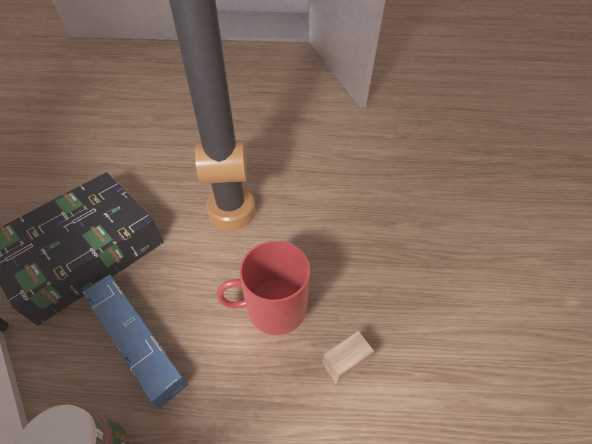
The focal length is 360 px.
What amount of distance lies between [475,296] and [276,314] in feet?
1.05

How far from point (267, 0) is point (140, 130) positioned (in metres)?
0.67

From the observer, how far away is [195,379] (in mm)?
485

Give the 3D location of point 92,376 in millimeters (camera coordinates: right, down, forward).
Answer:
(-272, 206, 487)

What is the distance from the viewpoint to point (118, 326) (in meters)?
0.49

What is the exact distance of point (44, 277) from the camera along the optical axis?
509 mm

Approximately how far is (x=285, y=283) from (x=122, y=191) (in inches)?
12.43

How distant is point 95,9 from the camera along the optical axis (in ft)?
3.35

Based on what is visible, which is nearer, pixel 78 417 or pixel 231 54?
pixel 78 417

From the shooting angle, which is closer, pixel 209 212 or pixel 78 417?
pixel 78 417

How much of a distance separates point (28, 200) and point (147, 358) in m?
0.44

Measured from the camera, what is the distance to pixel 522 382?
1.595 feet

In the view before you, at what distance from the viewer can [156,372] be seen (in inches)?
17.89

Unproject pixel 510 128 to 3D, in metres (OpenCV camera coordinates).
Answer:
(0.489, -0.214, 0.831)

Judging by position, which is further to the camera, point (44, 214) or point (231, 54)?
point (231, 54)

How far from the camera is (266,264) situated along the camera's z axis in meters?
0.54

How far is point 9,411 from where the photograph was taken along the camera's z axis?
0.45 metres
